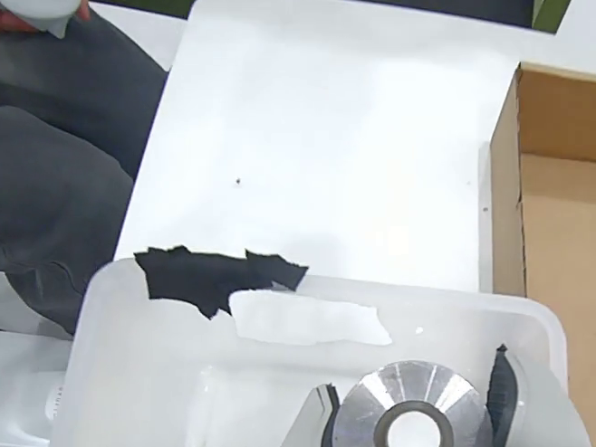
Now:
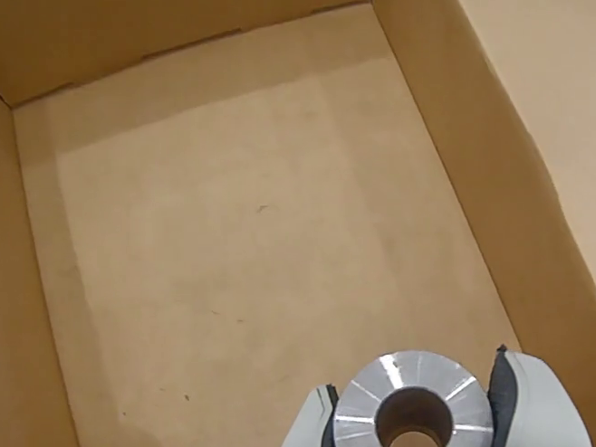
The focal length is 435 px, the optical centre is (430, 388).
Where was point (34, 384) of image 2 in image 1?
hidden
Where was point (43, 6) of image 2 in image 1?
[575, 111]
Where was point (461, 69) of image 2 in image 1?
out of view
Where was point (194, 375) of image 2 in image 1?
[577, 366]
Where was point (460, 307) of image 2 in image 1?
out of view
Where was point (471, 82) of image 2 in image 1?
out of view
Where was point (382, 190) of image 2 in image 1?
out of view
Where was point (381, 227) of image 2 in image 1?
out of view
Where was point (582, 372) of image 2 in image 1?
out of view
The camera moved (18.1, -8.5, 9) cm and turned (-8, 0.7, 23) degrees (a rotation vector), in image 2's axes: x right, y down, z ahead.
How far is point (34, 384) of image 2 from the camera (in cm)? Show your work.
Match in image 1: hidden, so can't triangulate
Estimated depth ≈ 17.2 cm
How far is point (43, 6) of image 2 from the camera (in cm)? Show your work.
Match in image 1: (575, 111)
Lens distortion: too large to triangulate
Estimated depth ≈ 17.5 cm
